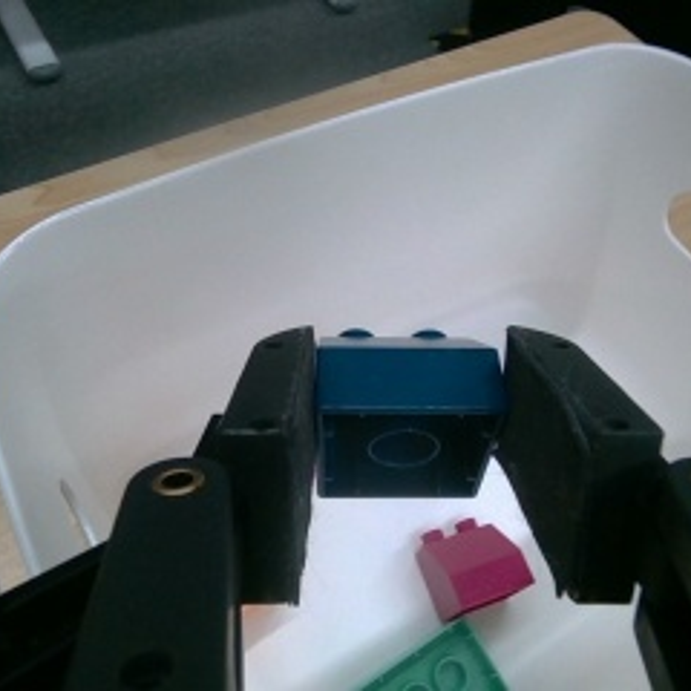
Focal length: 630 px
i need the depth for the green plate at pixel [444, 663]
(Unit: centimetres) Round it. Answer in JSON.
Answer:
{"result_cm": 23}
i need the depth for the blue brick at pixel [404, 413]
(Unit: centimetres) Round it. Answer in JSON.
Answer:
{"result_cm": 10}
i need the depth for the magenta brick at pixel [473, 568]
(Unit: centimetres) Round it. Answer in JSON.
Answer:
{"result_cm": 24}
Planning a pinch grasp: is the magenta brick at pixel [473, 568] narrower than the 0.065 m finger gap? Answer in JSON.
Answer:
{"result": true}
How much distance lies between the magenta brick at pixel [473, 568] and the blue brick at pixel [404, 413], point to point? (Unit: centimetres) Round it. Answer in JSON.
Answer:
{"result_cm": 16}
